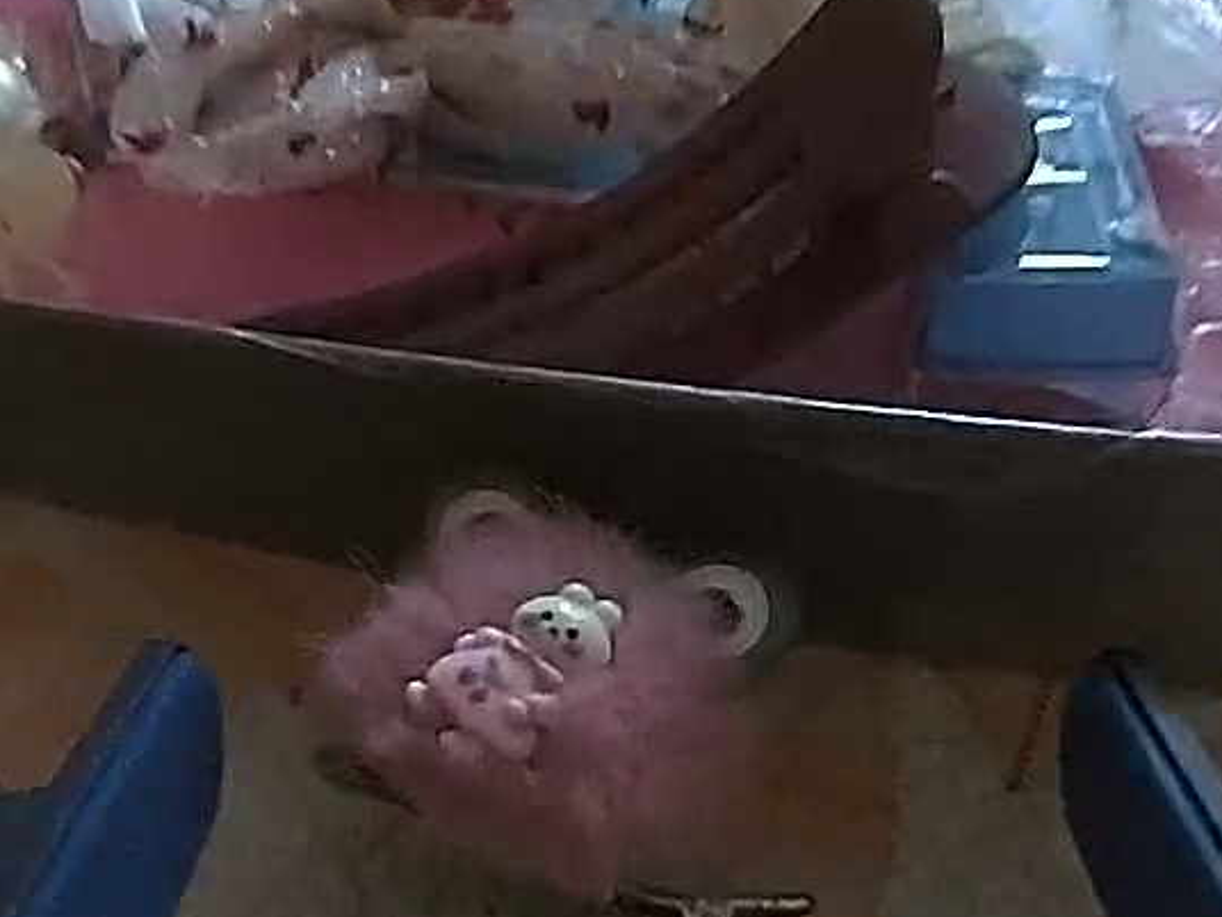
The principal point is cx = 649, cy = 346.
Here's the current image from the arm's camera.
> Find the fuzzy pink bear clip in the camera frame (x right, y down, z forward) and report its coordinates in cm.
(-0.7, 3.0, 10.9)
